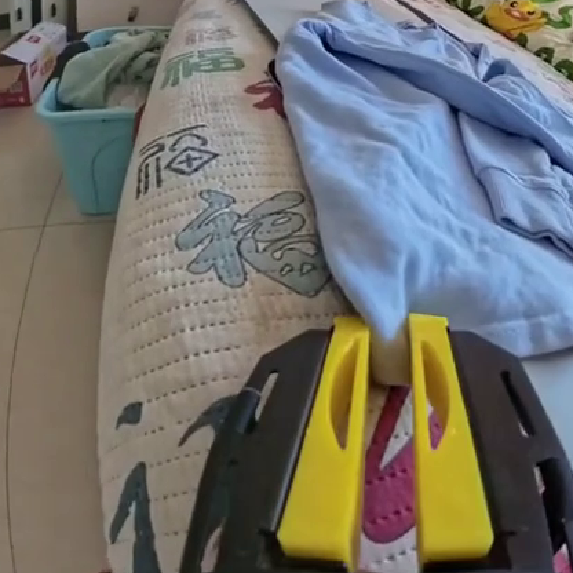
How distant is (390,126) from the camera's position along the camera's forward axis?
302 mm

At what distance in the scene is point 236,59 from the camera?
1.362 ft

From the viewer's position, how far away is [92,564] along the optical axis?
47.8cm

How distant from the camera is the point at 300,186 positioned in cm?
25.9

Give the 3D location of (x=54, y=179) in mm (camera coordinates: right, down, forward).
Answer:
(-645, -286, 965)

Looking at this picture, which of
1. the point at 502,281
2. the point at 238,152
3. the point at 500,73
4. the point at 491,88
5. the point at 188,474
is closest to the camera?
the point at 188,474

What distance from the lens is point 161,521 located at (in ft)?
0.453

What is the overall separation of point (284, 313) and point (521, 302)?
137mm

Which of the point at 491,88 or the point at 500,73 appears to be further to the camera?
the point at 500,73

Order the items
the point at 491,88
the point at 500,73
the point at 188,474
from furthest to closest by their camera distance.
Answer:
the point at 500,73 > the point at 491,88 > the point at 188,474

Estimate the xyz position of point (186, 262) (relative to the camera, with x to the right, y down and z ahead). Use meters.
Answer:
(-0.056, -0.013, 0.215)

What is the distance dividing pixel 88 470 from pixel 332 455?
2.131ft

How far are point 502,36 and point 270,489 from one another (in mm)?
1756

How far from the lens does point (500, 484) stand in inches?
2.36

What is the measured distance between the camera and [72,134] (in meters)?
0.700

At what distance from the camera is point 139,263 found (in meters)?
0.224

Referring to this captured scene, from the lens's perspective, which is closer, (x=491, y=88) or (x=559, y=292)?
(x=559, y=292)

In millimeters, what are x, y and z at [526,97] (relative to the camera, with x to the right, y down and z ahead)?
(310, -269, 421)

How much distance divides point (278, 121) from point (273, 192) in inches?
4.31

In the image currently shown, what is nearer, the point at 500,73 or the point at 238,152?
the point at 238,152

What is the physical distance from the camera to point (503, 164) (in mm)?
304

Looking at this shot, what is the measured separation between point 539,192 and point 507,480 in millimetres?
307

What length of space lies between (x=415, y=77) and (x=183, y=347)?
0.384 m
